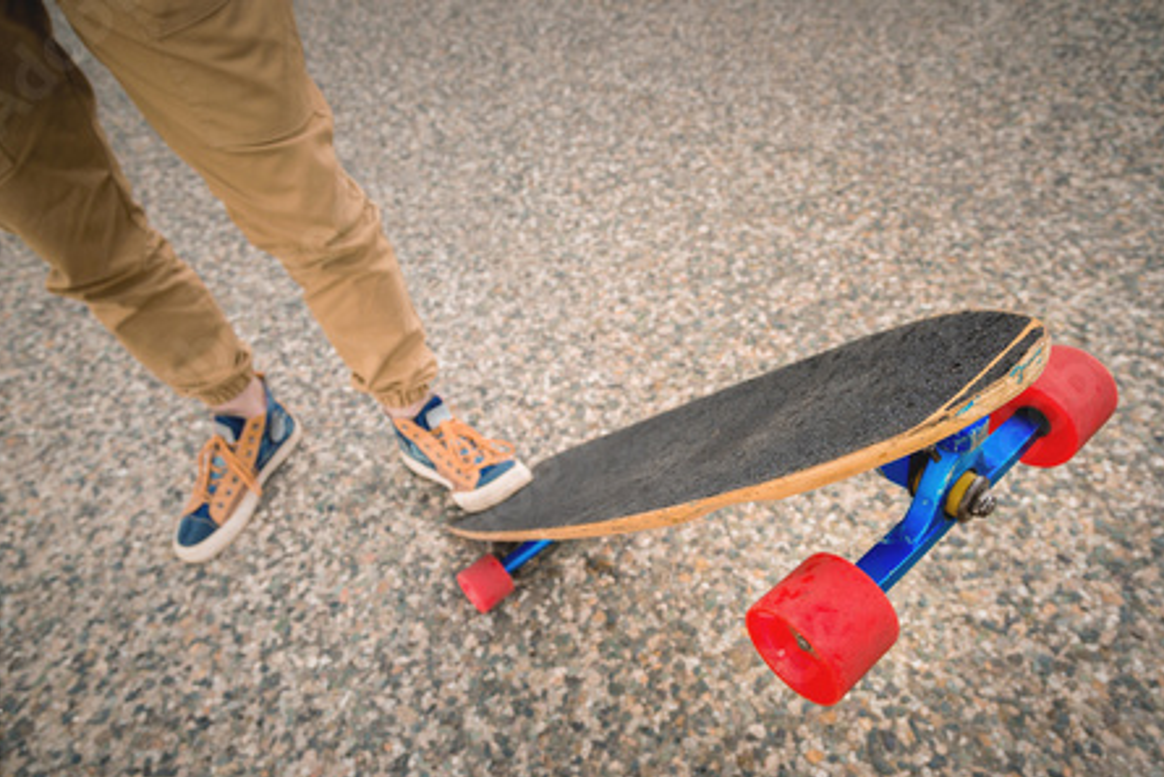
In this image, the depth of the skateboard deck at x=780, y=432 is roughly 26.9 inches.
The scene depth at the longboard at x=812, y=443 is 24.6 inches.
Out of the point at x=275, y=113 and the white sneaker sole at x=241, y=508, the one further from the camera is the white sneaker sole at x=241, y=508.
As the crow flies, the longboard at x=812, y=443 to the white sneaker sole at x=241, y=508 is 32.5 inches.
